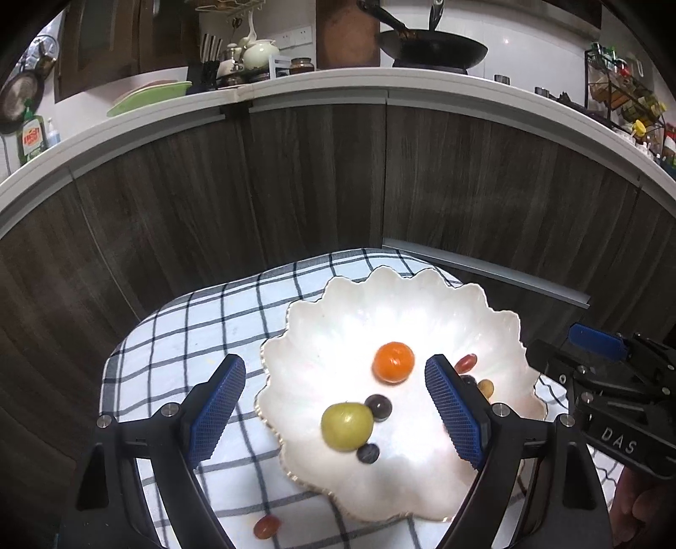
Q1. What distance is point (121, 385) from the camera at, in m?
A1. 0.252m or so.

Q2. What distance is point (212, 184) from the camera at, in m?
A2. 0.544m or so.

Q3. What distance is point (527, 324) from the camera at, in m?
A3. 0.544m or so.

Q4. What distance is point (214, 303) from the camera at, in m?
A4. 0.379m or so.

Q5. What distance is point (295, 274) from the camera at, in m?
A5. 0.423m or so.

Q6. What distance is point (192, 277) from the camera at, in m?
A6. 0.571m or so.

